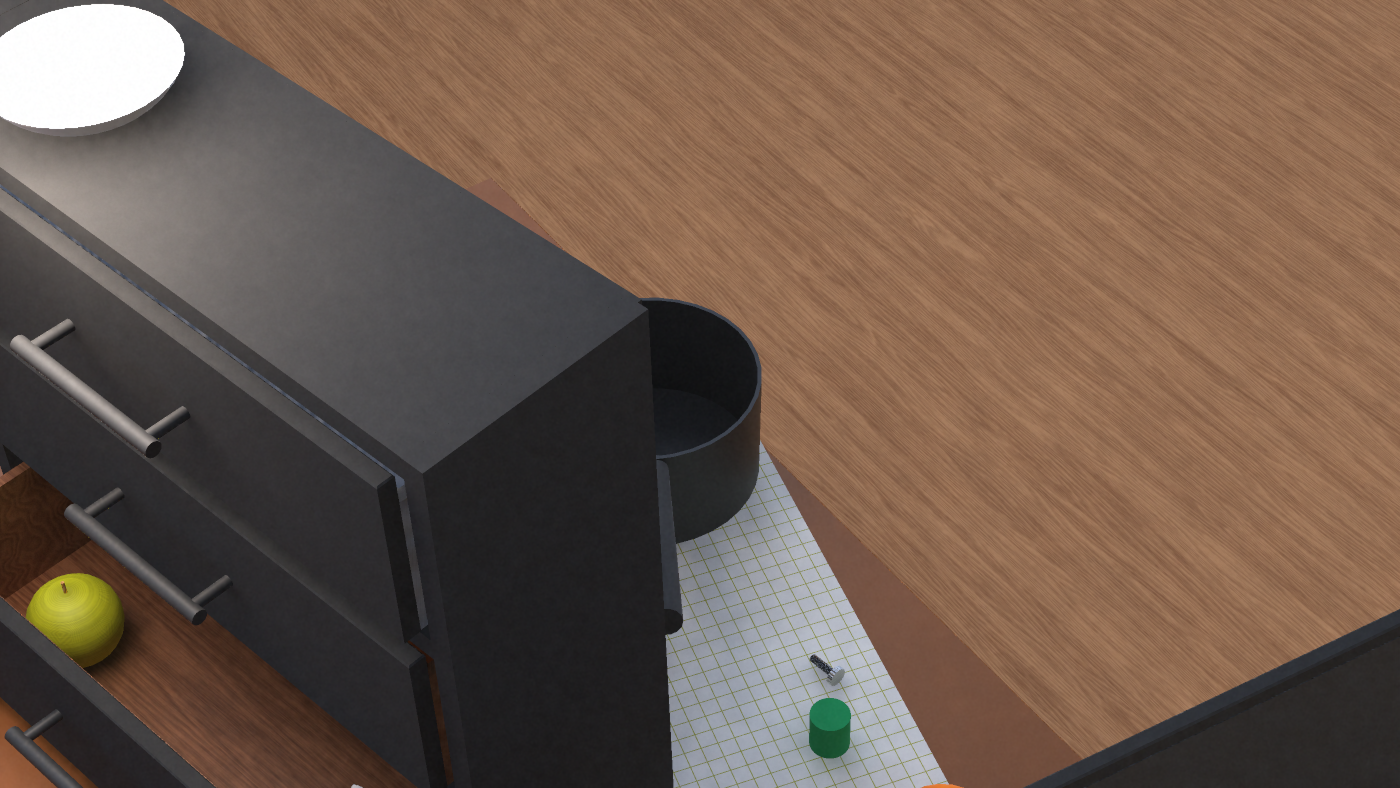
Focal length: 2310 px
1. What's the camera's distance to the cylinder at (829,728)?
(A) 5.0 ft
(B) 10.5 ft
(A) 5.0 ft
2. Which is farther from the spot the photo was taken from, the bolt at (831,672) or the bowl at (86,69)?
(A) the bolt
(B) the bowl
(A) the bolt
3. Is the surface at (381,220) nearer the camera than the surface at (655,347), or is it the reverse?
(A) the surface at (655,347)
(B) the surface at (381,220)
(B) the surface at (381,220)
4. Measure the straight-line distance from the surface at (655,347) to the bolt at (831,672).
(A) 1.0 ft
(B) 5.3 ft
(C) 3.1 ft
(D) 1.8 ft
(A) 1.0 ft
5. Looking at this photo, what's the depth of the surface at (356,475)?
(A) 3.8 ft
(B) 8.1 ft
(A) 3.8 ft
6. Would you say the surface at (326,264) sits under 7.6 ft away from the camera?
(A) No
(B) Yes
(B) Yes
